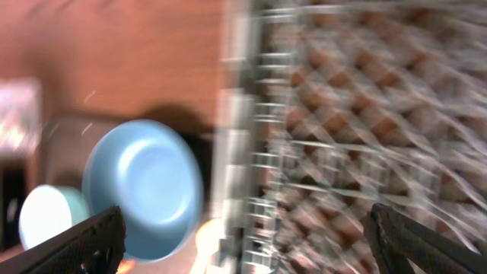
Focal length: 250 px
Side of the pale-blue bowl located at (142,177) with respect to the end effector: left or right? left
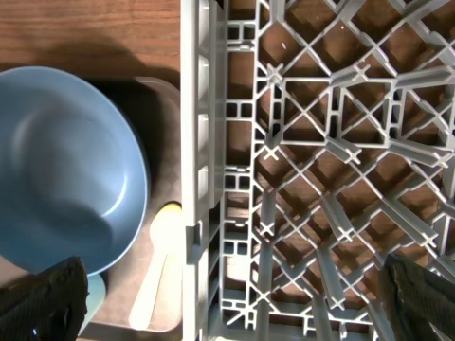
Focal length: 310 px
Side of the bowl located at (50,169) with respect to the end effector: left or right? left
